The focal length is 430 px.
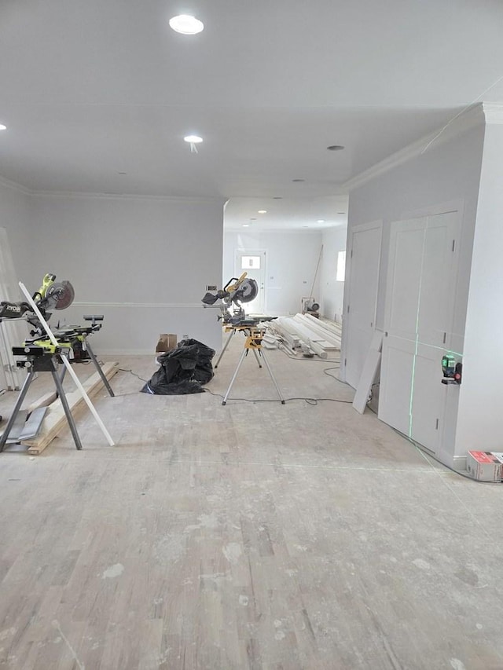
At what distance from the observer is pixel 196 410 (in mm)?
4391

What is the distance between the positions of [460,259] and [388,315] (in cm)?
111

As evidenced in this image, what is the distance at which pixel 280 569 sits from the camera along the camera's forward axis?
6.82 ft

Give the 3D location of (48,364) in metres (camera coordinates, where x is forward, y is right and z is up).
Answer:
(3.30, -1.56, -0.22)

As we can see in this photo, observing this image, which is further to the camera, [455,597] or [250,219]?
[250,219]

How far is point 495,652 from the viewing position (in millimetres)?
1653

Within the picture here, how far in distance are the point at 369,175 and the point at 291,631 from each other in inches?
168

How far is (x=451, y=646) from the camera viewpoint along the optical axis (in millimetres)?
1673

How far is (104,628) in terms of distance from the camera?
1713 mm

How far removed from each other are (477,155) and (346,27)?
5.06ft

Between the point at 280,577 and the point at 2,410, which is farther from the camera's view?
the point at 2,410

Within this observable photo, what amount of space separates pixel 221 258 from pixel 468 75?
4.92 m

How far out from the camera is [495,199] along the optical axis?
114 inches

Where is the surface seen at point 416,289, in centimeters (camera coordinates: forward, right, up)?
(364, 140, 38)

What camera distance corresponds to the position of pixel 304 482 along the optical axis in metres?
2.94

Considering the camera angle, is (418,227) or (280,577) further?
(418,227)

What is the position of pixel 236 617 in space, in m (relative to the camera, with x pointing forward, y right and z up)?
(1.78, -0.06, -1.17)

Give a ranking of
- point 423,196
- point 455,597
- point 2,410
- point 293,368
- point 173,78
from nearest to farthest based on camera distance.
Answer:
point 455,597
point 173,78
point 423,196
point 2,410
point 293,368

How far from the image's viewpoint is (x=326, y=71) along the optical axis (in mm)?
2271

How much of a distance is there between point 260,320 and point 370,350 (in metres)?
1.21

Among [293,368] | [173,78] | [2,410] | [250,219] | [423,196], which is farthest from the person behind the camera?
[250,219]

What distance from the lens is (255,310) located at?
39.5ft

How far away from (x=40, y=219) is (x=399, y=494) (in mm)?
6256
